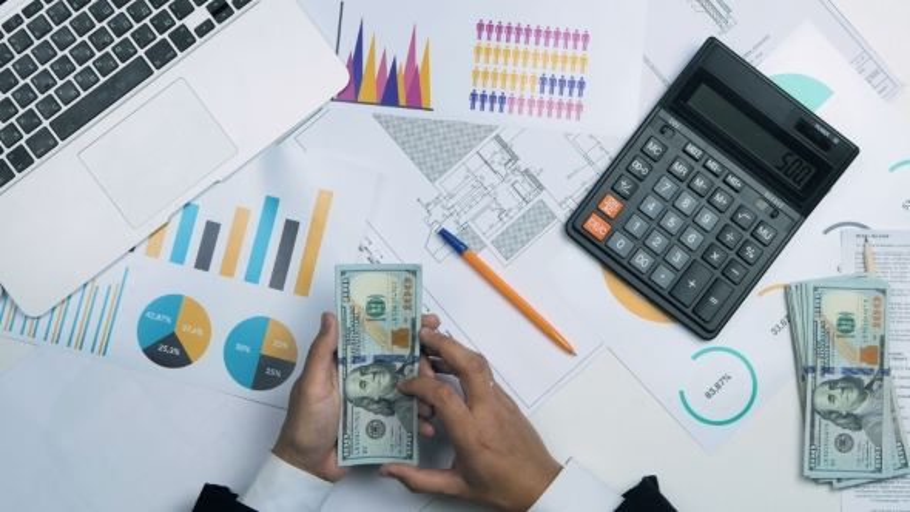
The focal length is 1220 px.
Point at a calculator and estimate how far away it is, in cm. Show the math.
Location: (708, 188)
Opposite edges: (634, 287), (785, 93)
Size in pixels = √((785 − 634)² + (287 − 93)²) = 246 px
Physical size ≈ 19.9 cm
Distance = focal length × physical size / size in pixels = 1220 × 19.9 / 246 = 98.7 cm
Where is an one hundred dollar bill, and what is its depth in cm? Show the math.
Location: (377, 361)
Opposite edges: (375, 463), (378, 266)
Size in pixels = √((378 − 375)² + (463 − 266)²) = 197 px
Physical size ≈ 15.5 cm
Distance = focal length × physical size / size in pixels = 1220 × 15.5 / 197 = 96.0 cm
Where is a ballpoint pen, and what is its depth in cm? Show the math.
Location: (505, 289)
Opposite edges: (440, 230), (574, 353)
Size in pixels = √((574 − 440)² + (353 − 230)²) = 182 px
Physical size ≈ 14.8 cm
Distance = focal length × physical size / size in pixels = 1220 × 14.8 / 182 = 99.2 cm
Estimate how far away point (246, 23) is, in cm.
97.8
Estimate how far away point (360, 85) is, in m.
1.00
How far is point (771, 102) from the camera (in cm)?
98.6
